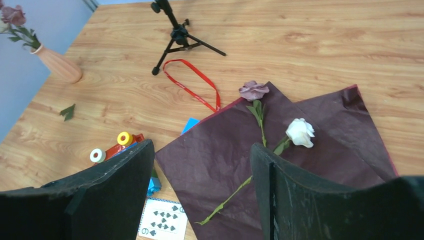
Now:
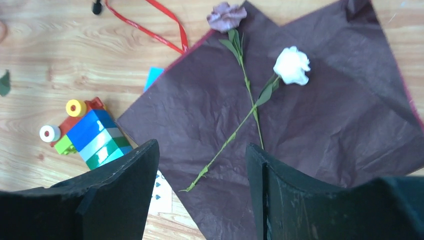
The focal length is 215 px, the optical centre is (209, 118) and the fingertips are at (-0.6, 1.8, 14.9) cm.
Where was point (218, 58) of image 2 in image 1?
[243, 119]
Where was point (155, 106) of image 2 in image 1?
[188, 147]
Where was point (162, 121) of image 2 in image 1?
[191, 160]
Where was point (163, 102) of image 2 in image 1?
[194, 145]
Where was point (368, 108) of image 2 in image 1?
[360, 171]
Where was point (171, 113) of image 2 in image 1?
[199, 155]
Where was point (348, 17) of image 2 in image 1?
[344, 103]
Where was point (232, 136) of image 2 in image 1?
[247, 181]
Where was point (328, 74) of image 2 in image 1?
[328, 142]
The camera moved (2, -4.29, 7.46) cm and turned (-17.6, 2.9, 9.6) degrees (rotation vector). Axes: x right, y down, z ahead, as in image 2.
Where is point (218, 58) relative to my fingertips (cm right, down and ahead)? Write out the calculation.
In image 1: (243, 119)
Lens distortion: small
Corrected for the turn = (243, 119) rotated by (17.6, -2.9, -9.6) degrees = (227, 46)
Shift in y = 46 - 58 = -12 px
Pixels from centre = 46 - 118 = -72 px
Depth = (focal length · move down - pixels from centre · move ahead) / shift = (215 · (-4.29) - (-72) · 7.46) / (-12) = (-922.35 - (-537.12)) / (-12) = -385.23 / (-12) = 32.1 cm
Right of the camera = (x - centre x) · depth / focal length = (218 - 209) · 32.1 / 215 = 1.3 cm
Down from the camera = (y - centre y) · depth / focal length = (58 - 118) · 32.1 / 215 = -9.0 cm
From the fingertips = (right, down, depth) - fingertips = (1.3, -9.0, 32.1) - (-0.6, 1.8, 14.9) = (1.9, -10.8, 17.2) cm
Between the fingers? no
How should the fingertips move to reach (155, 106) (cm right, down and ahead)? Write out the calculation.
In image 1: (188, 147)
Lens distortion: small
Corrected for the turn = (188, 147) rotated by (17.6, -2.9, -9.6) degrees = (176, 85)
Shift in x = 176 - 155 = 21 px
Pixels from centre = 176 - 209 = -33 px
Depth = (focal length · move right - pixels from centre · move ahead) / shift = (215 · 2 - (-33) · 7.46) / 21 = (430 - (-246.18)) / 21 = 676.18 / 21 = 32.2 cm
Right of the camera = (x - centre x) · depth / focal length = (155 - 209) · 32.2 / 215 = -8.1 cm
Down from the camera = (y - centre y) · depth / focal length = (106 - 118) · 32.2 / 215 = -1.8 cm
From the fingertips = (right, down, depth) - fingertips = (-8.1, -1.8, 32.2) - (-0.6, 1.8, 14.9) = (-7.5, -3.6, 17.3) cm
Between the fingers? no
